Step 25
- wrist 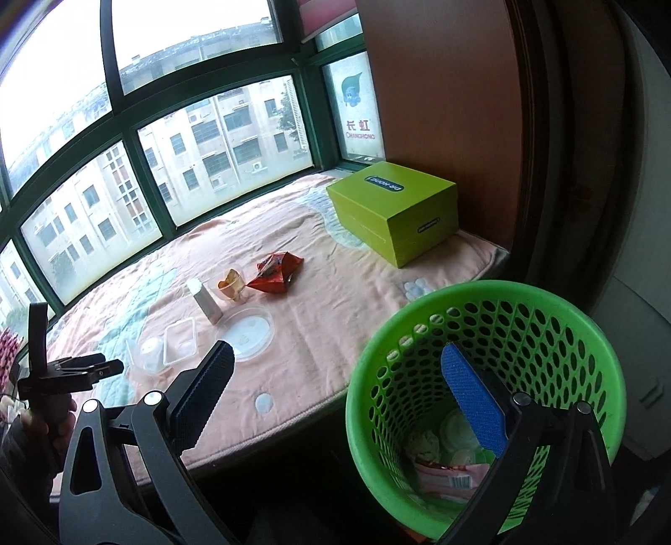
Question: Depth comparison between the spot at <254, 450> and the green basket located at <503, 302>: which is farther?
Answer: The green basket located at <503, 302>

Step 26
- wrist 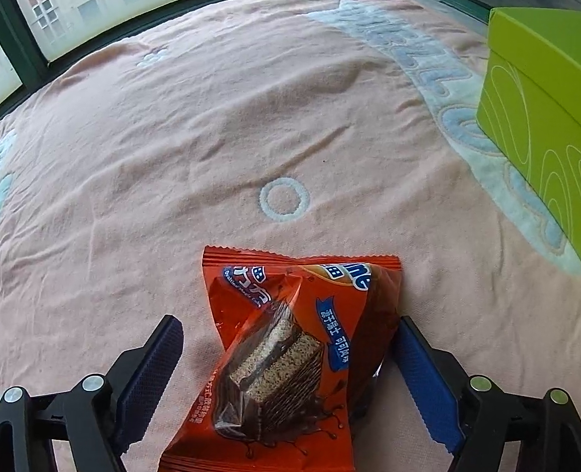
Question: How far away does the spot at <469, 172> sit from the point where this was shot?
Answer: Approximately 15 cm

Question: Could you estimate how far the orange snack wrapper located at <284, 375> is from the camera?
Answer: Approximately 8 cm

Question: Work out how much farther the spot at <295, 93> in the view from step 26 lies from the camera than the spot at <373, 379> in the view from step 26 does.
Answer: Approximately 10 cm

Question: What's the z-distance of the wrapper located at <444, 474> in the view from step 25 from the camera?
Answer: Approximately 24 cm

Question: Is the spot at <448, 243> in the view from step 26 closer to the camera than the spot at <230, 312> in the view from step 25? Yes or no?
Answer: Yes

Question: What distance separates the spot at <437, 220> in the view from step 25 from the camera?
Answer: Approximately 37 cm

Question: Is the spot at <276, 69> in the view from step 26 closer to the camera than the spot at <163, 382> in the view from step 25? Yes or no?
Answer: Yes

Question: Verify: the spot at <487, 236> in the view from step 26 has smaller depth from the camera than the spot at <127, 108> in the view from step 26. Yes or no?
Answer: Yes

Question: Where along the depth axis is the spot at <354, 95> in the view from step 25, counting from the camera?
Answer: Approximately 93 cm

